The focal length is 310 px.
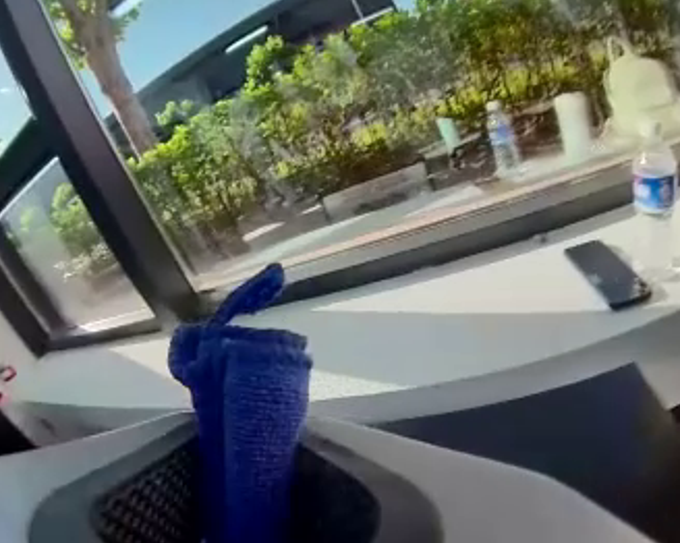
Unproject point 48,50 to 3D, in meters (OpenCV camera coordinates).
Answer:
(-0.672, -0.561, 0.443)

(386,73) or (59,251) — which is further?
(59,251)

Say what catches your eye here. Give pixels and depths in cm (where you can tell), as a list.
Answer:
- dark phone [606, 272]
- curved white sill [442, 326]: 53.0 cm
- black-framed window [67, 135]
- clear bottle [649, 183]
- cloth [243, 448]: 8.2 cm

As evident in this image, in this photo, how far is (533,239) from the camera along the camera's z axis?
0.633m

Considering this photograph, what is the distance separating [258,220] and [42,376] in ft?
3.332

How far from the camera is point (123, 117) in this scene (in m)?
0.607

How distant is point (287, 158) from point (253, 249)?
256 mm

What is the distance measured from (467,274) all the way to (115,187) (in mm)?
815

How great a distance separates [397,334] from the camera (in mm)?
549

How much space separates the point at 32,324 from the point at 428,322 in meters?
1.542

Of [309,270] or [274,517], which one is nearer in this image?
[274,517]

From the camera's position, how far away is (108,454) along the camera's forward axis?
59 mm

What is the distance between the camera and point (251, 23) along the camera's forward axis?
523 millimetres

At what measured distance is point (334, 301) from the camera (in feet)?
2.278

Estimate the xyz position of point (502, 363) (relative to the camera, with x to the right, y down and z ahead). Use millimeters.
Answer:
(227, 124, 428)

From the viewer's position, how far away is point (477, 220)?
678mm

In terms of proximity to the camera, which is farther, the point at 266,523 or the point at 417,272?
the point at 417,272

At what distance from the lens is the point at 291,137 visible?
0.653 meters
